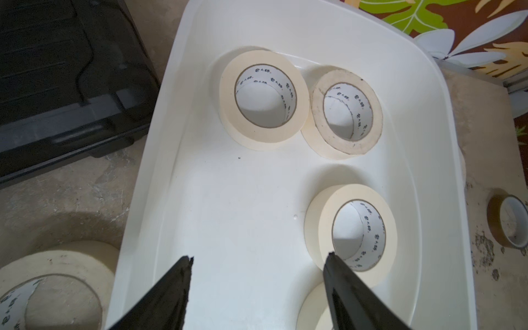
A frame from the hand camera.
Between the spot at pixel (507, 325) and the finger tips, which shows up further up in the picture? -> The finger tips.
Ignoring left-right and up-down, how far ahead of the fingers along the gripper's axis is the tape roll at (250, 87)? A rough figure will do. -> Roughly 22 cm.
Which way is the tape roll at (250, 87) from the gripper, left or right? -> Left.
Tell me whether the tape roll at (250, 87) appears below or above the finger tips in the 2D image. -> Above.
